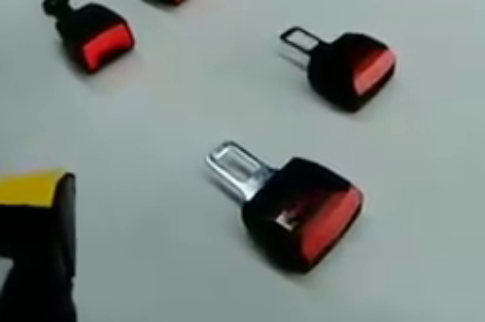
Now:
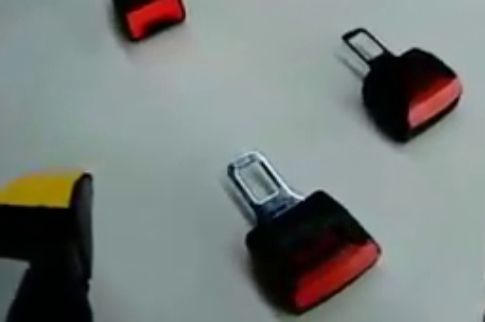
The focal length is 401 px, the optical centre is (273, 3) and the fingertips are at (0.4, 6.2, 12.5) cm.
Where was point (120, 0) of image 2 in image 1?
[70, 37]
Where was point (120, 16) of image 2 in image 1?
[73, 51]
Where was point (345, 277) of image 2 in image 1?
[340, 225]
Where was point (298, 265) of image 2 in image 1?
[296, 221]
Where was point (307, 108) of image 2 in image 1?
[262, 98]
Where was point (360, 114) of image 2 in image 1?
[310, 95]
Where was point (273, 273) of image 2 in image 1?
[274, 237]
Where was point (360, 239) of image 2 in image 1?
[343, 188]
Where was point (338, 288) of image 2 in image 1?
[337, 236]
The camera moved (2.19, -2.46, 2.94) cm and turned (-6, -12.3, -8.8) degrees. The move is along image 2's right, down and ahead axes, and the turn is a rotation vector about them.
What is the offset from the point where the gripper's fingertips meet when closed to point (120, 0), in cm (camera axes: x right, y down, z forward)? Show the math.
Match in image 1: (70, 37)
Lens distortion: too large to triangulate
Depth by eye: about 28.7 cm
Right of the camera: about -11.6 cm
Down from the camera: about -0.2 cm
Offset = (right, down, depth) - fingertips = (-11.6, -0.2, 28.7) - (0.4, 6.2, 12.5) = (-12.0, -6.4, 16.2) cm
Between the fingers? no
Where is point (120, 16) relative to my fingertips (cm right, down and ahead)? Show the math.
Match in image 1: (73, 51)
Lens distortion: too large to triangulate
Depth by eye: about 28.9 cm
Right of the camera: about -11.6 cm
Down from the camera: about 0.9 cm
Offset = (right, down, depth) - fingertips = (-11.6, 0.9, 28.9) - (0.4, 6.2, 12.5) = (-12.0, -5.3, 16.4) cm
Between the fingers? no
